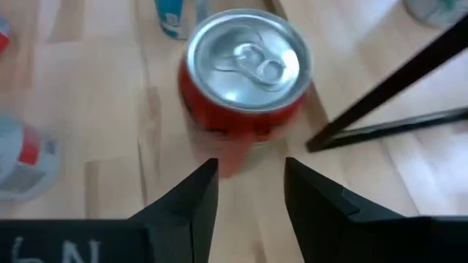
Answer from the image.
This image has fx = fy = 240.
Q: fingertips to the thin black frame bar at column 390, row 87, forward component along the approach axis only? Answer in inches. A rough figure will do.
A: 1 in more.
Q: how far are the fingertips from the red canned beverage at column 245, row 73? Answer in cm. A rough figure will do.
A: roughly 4 cm
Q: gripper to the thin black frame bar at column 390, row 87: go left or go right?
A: I'd say right.
